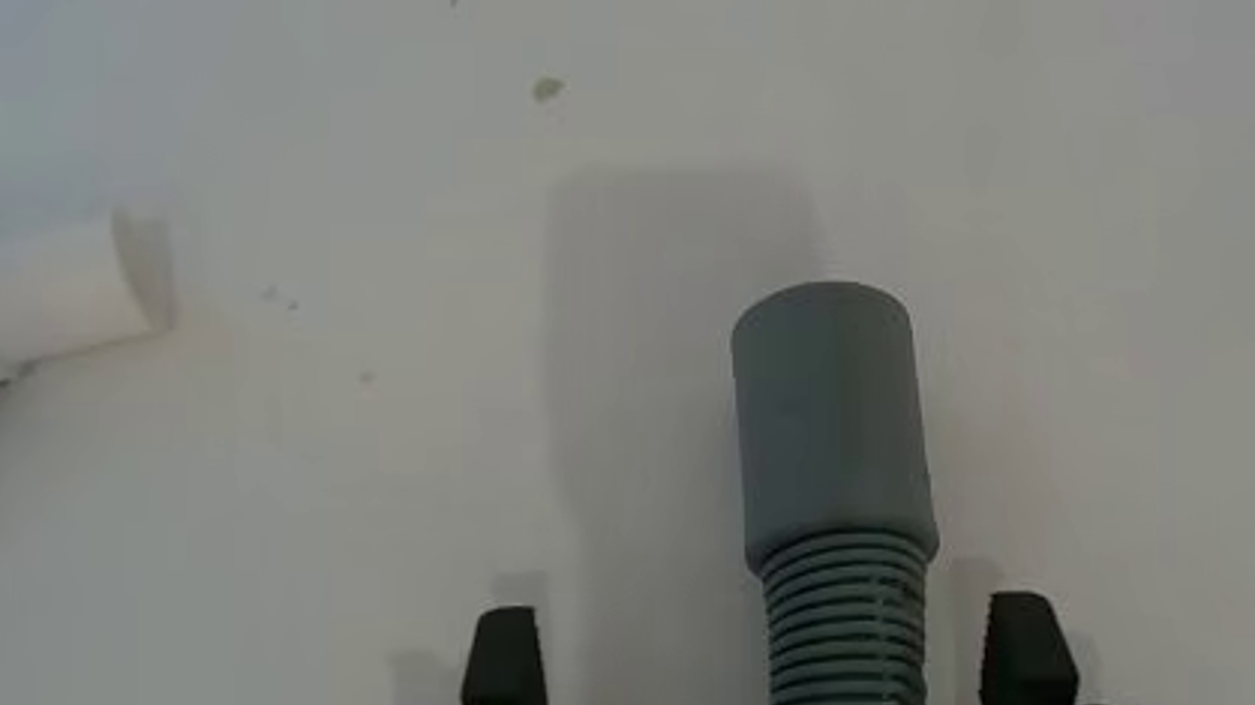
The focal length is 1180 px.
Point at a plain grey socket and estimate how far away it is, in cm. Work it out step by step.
Location: (821, 400)
Edges: (739, 428), (919, 416)
Size in the image = √((919 − 739)² + (428 − 416)²) = 180 px
Real size ≈ 2.7 cm
Depth = focal length × real size / size in the image = 1180 × 2.7 / 180 = 17.7 cm
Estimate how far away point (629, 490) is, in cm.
20.7
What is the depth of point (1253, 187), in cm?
22.5
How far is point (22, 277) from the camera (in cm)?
19.7
